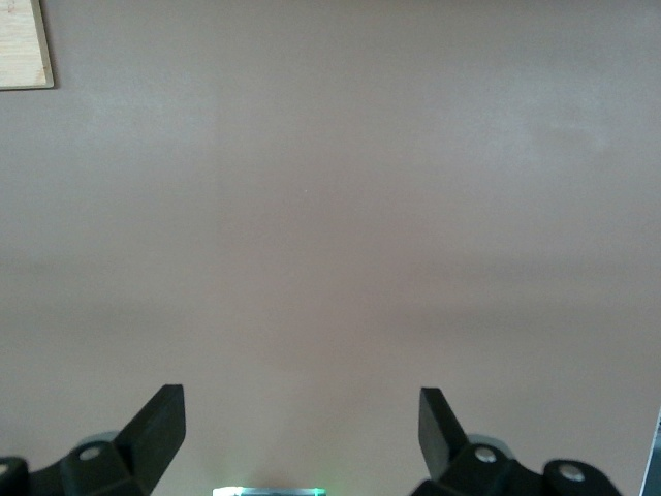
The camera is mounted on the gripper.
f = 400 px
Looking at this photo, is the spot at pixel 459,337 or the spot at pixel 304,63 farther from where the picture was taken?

spot at pixel 459,337

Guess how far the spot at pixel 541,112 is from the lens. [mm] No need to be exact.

575

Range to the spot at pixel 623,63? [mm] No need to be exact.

562

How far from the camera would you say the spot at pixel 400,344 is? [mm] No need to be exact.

647

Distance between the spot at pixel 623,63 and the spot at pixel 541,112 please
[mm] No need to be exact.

128

